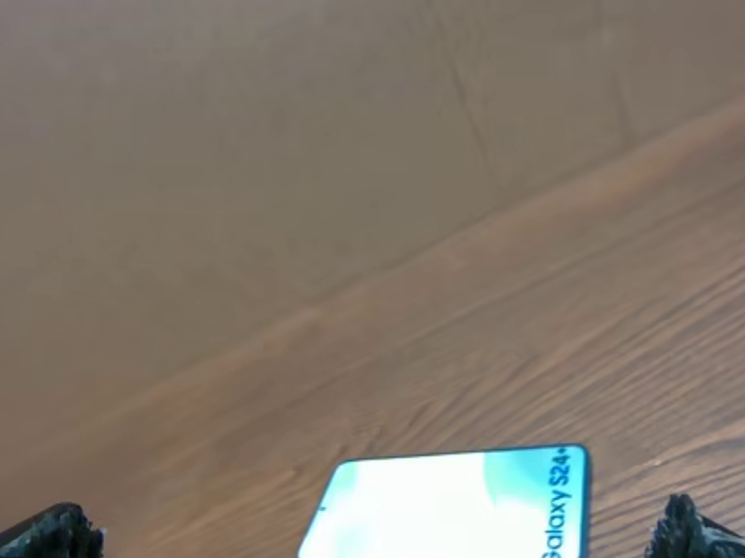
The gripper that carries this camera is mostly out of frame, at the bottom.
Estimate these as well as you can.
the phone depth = 12 inches.
